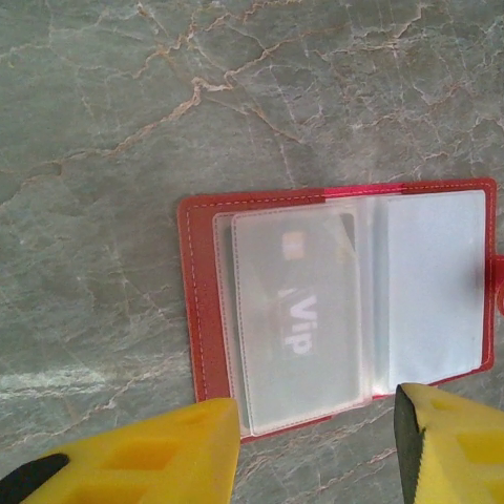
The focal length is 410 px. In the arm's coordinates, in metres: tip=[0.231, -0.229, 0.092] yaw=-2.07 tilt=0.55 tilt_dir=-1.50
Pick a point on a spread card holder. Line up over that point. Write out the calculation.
Spread card holder: pixel (434, 281)
Going straight down, the gripper lands at: (229, 314)
Error right in the picture: about 0.098 m
Error up in the picture: about 0.002 m
Picture right, in the arm's axes = (cos(yaw), sin(yaw)) = (cos(-2.07), sin(-2.07)) = (-0.479, -0.878)
Picture up, in the arm's axes = (-sin(yaw), cos(yaw)) = (0.878, -0.479)
Move = error right * picture right + error up * picture up = 0.098 * (-0.479, -0.878) + 0.002 * (0.878, -0.479) = (-0.045, -0.087) m
Goal = tip + move = (0.231, -0.229) + (-0.045, -0.087) = (0.186, -0.316) m
Distance to move = sqrt((-0.045)^2 + (-0.087)^2) = 0.098 m
Lined up to begin with (within 0.02 m)? 0.098 >= 0.02, so no
